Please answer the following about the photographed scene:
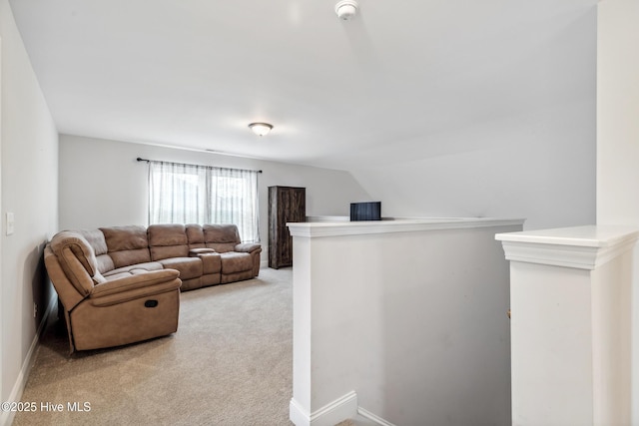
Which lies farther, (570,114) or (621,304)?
(570,114)

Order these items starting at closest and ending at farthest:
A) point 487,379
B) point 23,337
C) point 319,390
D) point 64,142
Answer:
point 319,390
point 23,337
point 487,379
point 64,142

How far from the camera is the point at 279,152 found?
556 centimetres

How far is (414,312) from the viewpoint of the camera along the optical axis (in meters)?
2.20

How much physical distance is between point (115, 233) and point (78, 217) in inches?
25.9

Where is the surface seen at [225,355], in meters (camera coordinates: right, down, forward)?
(-0.82, 1.24, 2.52)

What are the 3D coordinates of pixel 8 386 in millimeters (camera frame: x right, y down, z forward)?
(-1791, 1001, 1676)

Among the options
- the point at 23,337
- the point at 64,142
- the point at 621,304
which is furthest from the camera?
the point at 64,142

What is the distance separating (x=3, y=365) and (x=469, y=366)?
3.34 meters

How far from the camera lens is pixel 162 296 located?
277cm

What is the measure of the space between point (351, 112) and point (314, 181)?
3878 millimetres

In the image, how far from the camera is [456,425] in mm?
2584

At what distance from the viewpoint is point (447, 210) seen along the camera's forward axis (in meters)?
5.90

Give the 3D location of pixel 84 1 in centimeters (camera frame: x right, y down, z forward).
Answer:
(-129, -116, 160)

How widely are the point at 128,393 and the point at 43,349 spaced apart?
1.23 metres

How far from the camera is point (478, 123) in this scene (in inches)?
145

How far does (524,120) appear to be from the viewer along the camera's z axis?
3.50m

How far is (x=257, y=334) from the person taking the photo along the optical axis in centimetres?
295

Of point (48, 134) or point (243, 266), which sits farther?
point (243, 266)

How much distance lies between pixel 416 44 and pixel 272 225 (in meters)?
4.83

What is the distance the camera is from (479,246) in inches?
110

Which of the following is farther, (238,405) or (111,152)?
(111,152)

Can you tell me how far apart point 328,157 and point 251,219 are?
2.11 meters
